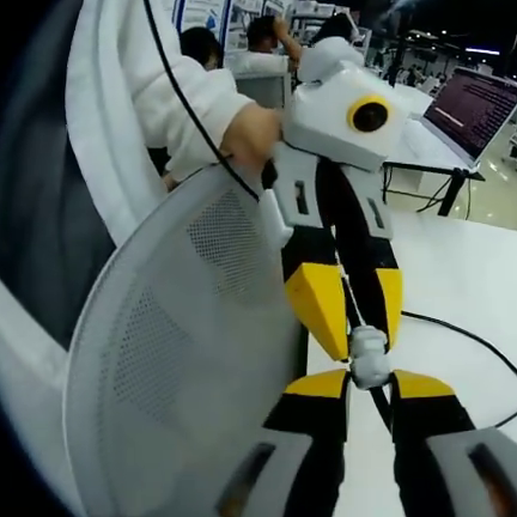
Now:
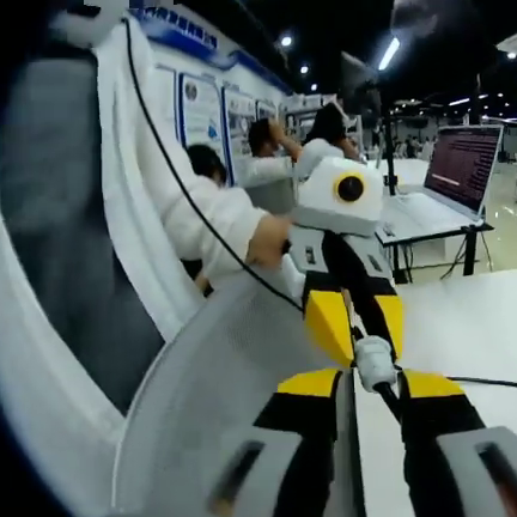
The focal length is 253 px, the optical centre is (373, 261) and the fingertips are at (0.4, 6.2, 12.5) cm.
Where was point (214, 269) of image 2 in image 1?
[183, 158]
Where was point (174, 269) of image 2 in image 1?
[137, 156]
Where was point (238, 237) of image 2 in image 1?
[215, 121]
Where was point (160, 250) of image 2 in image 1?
[124, 133]
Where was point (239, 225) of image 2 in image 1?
[218, 109]
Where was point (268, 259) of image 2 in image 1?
[245, 158]
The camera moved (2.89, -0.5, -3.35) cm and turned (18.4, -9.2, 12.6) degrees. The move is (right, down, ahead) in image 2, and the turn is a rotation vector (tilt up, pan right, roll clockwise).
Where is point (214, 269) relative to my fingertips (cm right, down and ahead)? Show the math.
Same point in image 1: (183, 158)
Lens distortion: too large to triangulate
Estimated depth ~ 27.7 cm
Right of the camera ~ -20.2 cm
Down from the camera ~ 1.1 cm
Offset = (right, down, depth) - fingertips = (-20.2, 1.1, 27.7) - (0.4, 6.2, 12.5) = (-20.6, -5.1, 15.2) cm
Between the fingers? no
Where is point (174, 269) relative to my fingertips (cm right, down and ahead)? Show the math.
Same point in image 1: (137, 156)
Lens distortion: too large to triangulate
Estimated depth ~ 20.8 cm
Right of the camera ~ -21.2 cm
Down from the camera ~ 0.9 cm
Offset = (right, down, depth) - fingertips = (-21.2, 0.9, 20.8) - (0.4, 6.2, 12.5) = (-21.6, -5.3, 8.3) cm
Between the fingers? no
